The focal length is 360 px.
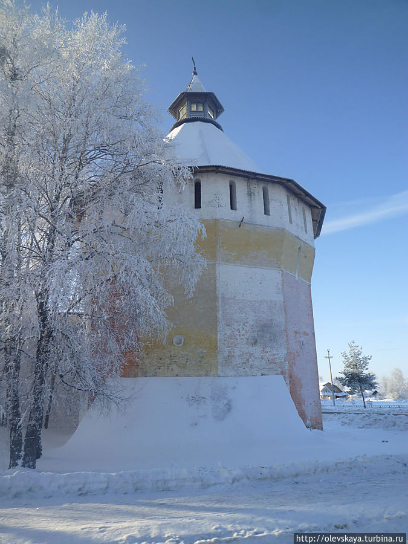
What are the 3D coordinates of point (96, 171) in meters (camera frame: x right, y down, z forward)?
(-2.76, -2.56, 9.27)

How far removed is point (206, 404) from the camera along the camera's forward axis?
1087 cm

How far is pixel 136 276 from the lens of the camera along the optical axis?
25.8 feet

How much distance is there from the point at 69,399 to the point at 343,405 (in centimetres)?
3671

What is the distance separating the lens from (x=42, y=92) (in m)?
8.68

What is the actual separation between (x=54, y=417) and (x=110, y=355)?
7.24 meters

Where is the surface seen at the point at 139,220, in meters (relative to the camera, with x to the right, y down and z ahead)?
(-1.48, -1.17, 8.29)

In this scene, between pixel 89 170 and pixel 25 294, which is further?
pixel 89 170

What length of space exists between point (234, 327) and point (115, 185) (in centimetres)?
604

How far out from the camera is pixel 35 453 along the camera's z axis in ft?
25.4

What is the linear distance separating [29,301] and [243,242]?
7714 mm

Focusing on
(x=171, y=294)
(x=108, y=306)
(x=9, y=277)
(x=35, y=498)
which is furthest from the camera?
(x=171, y=294)

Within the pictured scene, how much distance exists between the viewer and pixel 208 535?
446 cm

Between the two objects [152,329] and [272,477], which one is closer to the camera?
[272,477]

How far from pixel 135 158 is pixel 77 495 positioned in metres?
7.32

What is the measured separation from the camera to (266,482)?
743 centimetres

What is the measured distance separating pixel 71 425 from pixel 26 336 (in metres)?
7.70

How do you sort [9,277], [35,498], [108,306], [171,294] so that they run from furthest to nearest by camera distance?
[171,294]
[108,306]
[9,277]
[35,498]

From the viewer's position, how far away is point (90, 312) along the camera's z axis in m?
8.46

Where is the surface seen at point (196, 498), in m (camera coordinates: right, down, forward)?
(-0.13, 3.92, 6.26)

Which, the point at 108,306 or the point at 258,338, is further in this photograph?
the point at 258,338

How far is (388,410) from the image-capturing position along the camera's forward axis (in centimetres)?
2892

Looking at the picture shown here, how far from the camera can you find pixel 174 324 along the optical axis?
468 inches
